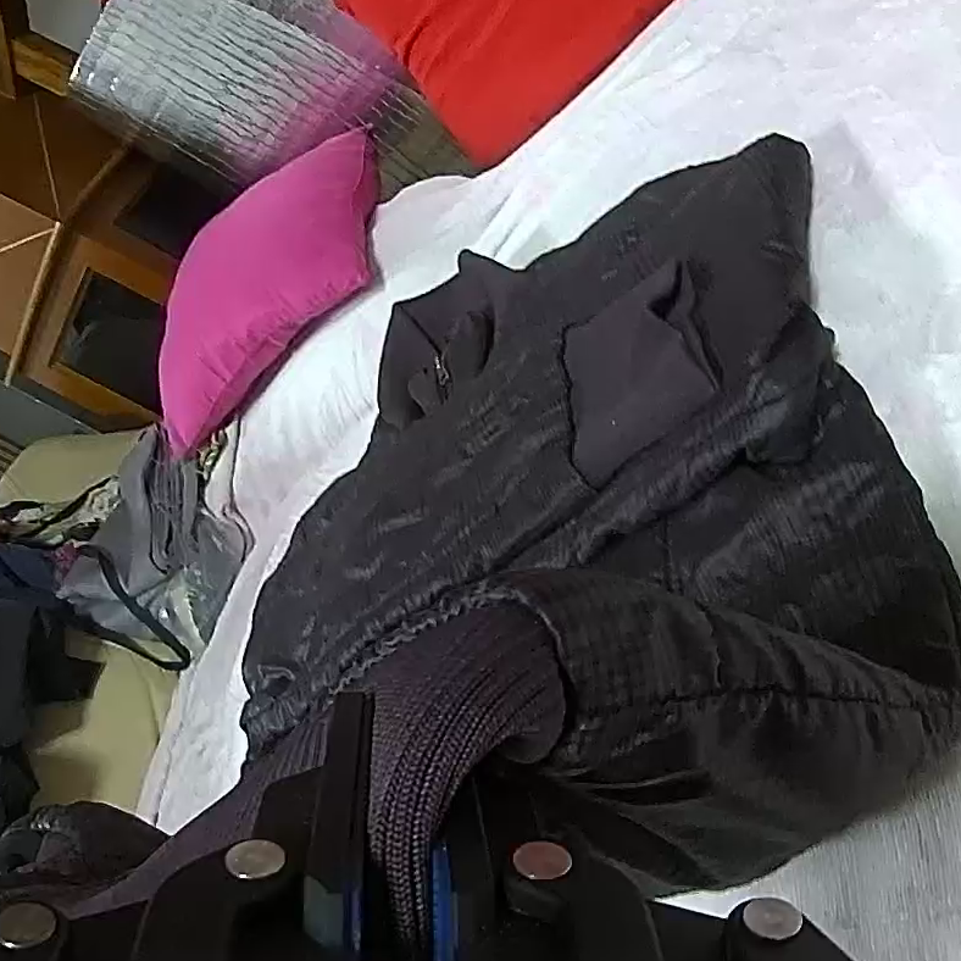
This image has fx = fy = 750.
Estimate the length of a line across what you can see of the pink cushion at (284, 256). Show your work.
Physical size ≈ 38.2 cm
Endpoints: (159, 377), (376, 169)
Apparent size = sqrt((376 - 159)^2 + (377 - 169)^2) = 301 px
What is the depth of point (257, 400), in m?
0.920
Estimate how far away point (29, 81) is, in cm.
105.5
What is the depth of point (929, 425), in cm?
22.6
